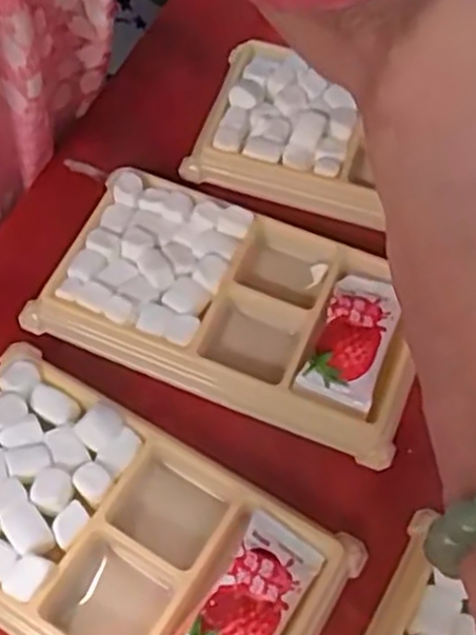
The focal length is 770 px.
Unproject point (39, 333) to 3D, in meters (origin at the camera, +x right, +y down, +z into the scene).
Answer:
(-0.072, 0.006, 0.275)

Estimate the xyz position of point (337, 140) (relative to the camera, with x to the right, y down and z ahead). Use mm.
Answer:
(40, -71, 318)

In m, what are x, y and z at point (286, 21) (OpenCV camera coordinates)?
(0.016, -0.096, 0.258)

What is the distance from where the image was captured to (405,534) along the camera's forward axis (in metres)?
0.246

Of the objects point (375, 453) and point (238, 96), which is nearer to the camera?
point (375, 453)

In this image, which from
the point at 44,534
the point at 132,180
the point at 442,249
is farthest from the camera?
the point at 132,180

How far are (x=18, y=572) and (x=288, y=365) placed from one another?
0.111m

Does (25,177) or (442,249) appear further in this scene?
(25,177)

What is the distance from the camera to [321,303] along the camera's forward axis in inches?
10.98

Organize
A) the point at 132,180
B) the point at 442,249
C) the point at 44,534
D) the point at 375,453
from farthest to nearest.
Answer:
the point at 132,180
the point at 375,453
the point at 44,534
the point at 442,249

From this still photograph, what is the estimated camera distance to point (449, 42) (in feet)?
0.706

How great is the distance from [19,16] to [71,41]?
0.046m

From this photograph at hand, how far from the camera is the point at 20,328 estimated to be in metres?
0.276

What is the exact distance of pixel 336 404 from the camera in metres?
0.260

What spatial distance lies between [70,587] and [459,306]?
140 mm

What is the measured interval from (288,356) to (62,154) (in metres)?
0.130

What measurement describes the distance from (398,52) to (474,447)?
11.7cm

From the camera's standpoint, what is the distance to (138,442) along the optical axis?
0.245 metres

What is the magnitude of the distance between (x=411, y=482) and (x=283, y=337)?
0.218 ft

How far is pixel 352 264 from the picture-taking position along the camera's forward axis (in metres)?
0.291

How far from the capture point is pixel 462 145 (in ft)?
0.659

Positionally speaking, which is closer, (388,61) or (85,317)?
(388,61)

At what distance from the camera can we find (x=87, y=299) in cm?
27.1
